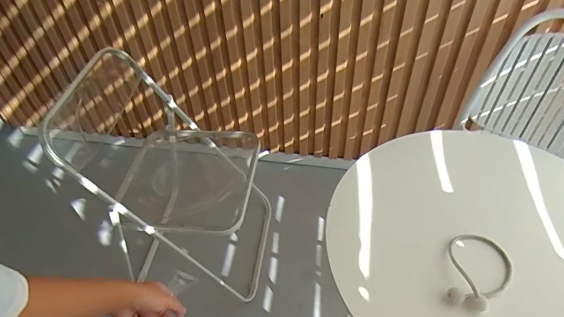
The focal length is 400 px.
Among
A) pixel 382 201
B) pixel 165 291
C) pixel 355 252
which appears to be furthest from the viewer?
pixel 382 201

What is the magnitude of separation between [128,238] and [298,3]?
990 mm

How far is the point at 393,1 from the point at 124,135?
3.753 ft

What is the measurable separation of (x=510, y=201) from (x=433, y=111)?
0.694 metres

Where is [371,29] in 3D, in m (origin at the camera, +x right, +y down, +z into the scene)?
(0.282, -0.406, 1.268)

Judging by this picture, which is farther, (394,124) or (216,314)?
(394,124)

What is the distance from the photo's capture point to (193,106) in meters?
1.542

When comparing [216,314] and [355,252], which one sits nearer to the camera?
[355,252]

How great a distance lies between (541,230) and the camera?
0.713 meters

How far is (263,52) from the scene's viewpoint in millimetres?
1371

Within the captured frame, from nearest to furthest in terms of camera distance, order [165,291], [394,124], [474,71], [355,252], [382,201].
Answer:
[165,291]
[355,252]
[382,201]
[474,71]
[394,124]

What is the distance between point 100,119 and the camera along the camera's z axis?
1.591 m

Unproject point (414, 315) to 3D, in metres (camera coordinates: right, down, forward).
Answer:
(0.213, 0.252, 0.639)

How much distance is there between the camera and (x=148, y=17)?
4.177ft

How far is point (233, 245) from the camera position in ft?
4.741

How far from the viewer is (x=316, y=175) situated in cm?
166.2

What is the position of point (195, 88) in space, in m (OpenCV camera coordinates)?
(-0.322, -0.260, 1.488)

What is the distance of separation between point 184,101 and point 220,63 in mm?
215

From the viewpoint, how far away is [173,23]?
1318mm

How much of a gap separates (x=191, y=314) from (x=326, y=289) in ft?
1.488

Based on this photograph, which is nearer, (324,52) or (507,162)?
(507,162)

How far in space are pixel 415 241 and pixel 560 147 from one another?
0.729 metres

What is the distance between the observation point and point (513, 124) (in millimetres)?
1216
